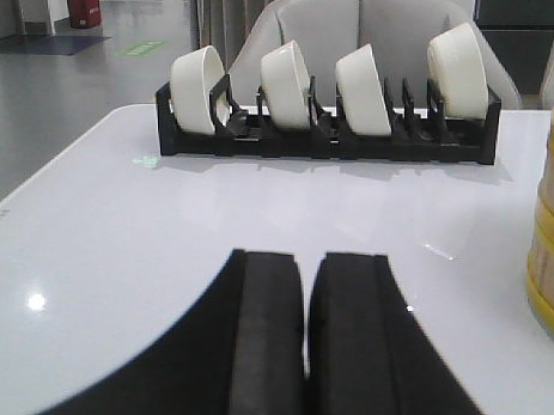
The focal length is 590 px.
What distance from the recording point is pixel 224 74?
777 mm

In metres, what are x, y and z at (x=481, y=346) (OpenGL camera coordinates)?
(0.137, -0.093, -0.397)

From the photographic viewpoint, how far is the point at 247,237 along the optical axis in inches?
21.17

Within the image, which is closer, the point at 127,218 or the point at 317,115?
the point at 127,218

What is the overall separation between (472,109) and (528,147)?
120 mm

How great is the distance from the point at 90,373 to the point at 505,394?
255 millimetres

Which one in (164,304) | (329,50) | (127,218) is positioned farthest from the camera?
(329,50)

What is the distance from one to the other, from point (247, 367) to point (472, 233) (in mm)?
488

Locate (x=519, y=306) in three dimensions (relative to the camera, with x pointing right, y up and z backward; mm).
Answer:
(180, -73, -436)

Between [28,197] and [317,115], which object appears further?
[317,115]

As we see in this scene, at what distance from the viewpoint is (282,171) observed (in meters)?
0.675

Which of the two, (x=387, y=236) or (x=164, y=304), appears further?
(x=387, y=236)

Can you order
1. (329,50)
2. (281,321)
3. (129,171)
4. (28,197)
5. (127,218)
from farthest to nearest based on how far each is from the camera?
(329,50) > (129,171) > (28,197) > (127,218) > (281,321)

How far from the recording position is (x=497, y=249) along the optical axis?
51.1cm

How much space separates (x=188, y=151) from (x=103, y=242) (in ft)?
0.705

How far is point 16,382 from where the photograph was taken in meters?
0.381

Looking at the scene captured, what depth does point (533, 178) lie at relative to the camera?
0.647 metres

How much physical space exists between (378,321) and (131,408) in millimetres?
40

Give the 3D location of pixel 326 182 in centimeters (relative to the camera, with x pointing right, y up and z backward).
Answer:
(5.4, 2.8, -64.7)

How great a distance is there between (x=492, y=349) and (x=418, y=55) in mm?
705

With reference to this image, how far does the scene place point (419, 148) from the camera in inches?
26.82

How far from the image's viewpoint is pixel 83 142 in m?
0.769

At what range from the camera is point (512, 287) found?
1.503 ft
